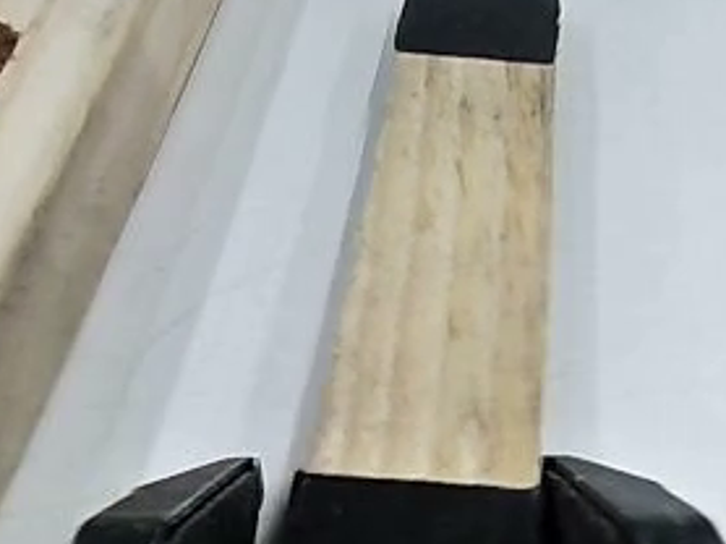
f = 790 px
Operator: Compute the depth of the short crossbar located at (437, 268) in camera coordinates.
Robot: 10.9 cm.
Operator: how far away is pixel (419, 160) from the camera in this shot
Robot: 12.2 cm.
Operator: the camera and pixel (126, 192) more than 10 cm apart?
Robot: Yes.
Operator: How long would a straight line from pixel (330, 98) to pixel (633, 56) be?
Robot: 5.5 cm.
Operator: What's the z-distance of pixel (24, 414) from the camera?
Robot: 10.6 cm.
Operator: What's the straight distance from the short crossbar located at (437, 268) over to pixel (254, 359)?
Robot: 3.0 cm.
